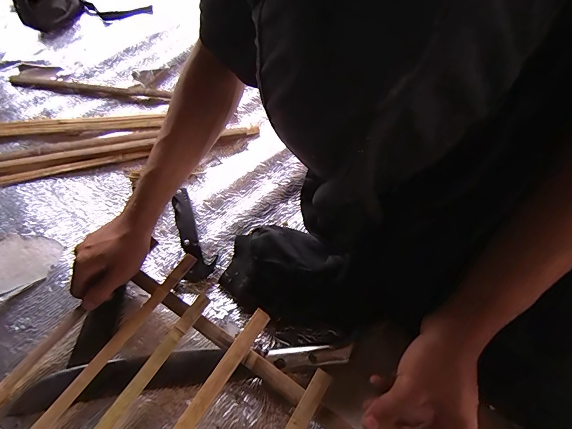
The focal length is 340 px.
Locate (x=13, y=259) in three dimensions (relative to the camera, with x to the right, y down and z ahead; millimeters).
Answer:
(-393, 65, 460)

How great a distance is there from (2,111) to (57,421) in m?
0.642

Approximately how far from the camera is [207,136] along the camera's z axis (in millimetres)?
438

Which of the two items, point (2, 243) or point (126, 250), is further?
point (2, 243)

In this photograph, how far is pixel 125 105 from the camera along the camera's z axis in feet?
2.239

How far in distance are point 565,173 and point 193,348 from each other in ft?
1.375

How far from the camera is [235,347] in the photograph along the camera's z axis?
377 millimetres

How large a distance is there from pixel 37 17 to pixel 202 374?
103.1 cm

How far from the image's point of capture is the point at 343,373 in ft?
1.389

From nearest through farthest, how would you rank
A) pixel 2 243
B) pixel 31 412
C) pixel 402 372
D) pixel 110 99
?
pixel 402 372 → pixel 31 412 → pixel 2 243 → pixel 110 99

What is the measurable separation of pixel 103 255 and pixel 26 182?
0.304m

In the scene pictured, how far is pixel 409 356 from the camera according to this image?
33.7 centimetres

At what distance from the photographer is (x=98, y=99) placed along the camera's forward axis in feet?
2.293

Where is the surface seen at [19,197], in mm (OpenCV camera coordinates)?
(-448, -28, 531)

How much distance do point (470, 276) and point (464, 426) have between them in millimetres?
129

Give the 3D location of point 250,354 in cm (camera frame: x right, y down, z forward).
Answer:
(-4.2, 15.7, 38.7)

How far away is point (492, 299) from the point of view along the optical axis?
1.036 ft

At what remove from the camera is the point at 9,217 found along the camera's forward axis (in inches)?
19.92

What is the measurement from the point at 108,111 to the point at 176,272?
45.1 centimetres

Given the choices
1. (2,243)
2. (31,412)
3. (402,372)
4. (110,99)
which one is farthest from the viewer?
(110,99)

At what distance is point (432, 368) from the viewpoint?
0.321 metres

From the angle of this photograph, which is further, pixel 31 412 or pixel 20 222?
pixel 20 222
